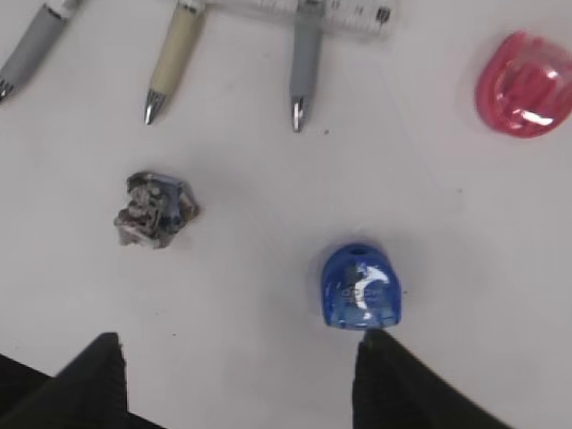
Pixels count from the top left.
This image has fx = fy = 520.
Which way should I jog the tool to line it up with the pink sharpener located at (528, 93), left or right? Right.
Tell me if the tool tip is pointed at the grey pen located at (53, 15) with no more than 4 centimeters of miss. Nope.
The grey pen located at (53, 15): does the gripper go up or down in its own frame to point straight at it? Up.
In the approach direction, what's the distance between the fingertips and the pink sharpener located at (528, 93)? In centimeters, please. 11.8 centimeters.
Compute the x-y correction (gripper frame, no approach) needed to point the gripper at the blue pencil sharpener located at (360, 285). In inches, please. 2.3 inches right, 1.9 inches down.
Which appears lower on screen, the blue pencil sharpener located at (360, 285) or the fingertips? The fingertips.
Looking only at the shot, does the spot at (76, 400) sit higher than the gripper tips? Nope.
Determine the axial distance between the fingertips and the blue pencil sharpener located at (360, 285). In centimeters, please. 11.3 centimeters.
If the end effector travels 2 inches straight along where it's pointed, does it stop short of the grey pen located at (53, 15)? Yep.
